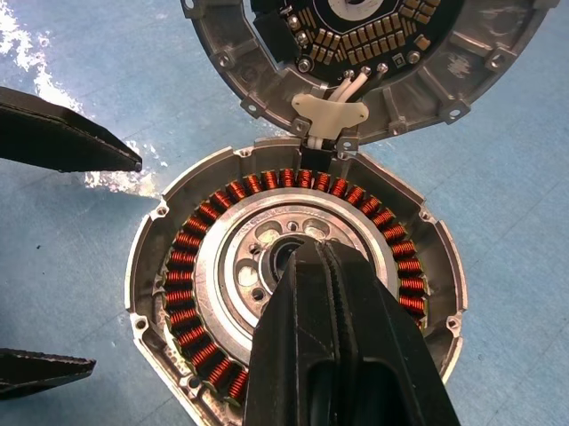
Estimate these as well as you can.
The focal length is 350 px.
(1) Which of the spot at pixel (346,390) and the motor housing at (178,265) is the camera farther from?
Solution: motor housing at (178,265)
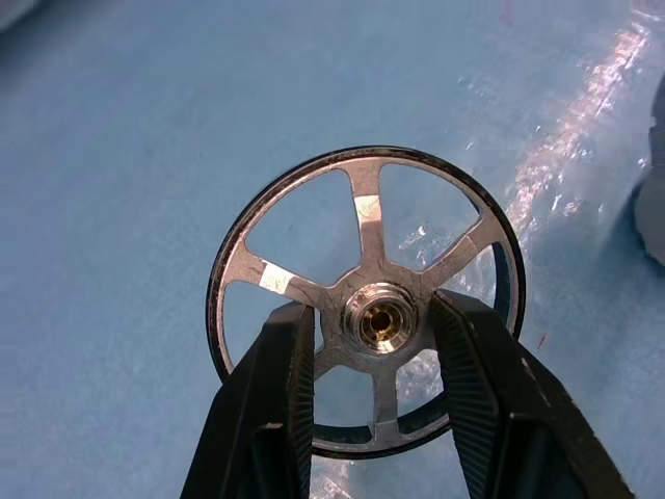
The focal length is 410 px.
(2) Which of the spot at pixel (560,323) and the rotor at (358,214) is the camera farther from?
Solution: spot at pixel (560,323)
